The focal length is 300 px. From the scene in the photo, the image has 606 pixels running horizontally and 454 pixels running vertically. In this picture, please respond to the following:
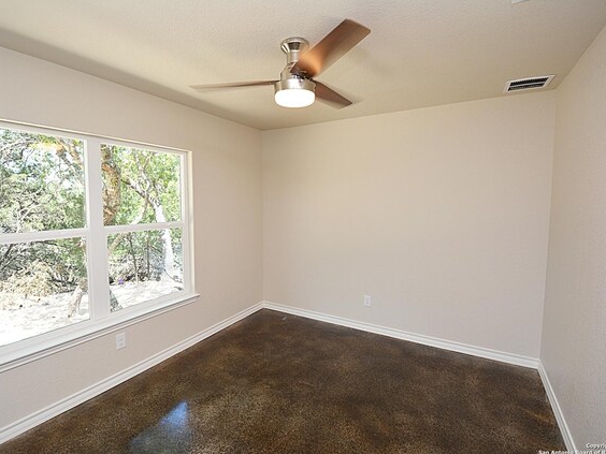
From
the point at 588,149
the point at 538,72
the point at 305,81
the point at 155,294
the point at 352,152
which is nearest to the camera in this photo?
the point at 305,81

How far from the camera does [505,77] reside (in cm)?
233

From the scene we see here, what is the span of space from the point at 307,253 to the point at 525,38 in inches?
110

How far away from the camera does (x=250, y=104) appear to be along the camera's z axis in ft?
9.41

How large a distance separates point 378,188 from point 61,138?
9.47 ft

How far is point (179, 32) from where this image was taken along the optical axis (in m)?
1.62

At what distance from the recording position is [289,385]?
2.45 metres

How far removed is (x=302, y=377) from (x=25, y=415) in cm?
193

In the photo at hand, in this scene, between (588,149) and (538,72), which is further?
(538,72)

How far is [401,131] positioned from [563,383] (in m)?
2.42

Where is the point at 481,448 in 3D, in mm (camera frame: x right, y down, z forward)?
(1084, 1349, 1892)

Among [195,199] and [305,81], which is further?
[195,199]

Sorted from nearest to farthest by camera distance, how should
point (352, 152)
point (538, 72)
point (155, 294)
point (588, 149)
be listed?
point (588, 149), point (538, 72), point (155, 294), point (352, 152)

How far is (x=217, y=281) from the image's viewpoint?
3419 millimetres

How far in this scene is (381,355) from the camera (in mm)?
2968

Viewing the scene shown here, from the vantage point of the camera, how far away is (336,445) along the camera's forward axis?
73.2 inches

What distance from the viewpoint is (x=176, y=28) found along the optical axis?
1577mm

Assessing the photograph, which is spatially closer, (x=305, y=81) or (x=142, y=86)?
(x=305, y=81)

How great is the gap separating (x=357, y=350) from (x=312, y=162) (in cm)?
219

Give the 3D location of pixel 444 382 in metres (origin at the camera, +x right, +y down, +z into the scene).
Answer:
(1.16, 1.29, 2.55)

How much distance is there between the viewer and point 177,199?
3.02m

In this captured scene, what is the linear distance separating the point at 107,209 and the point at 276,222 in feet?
6.81

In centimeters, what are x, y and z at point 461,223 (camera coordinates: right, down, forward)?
(153, -3, 300)
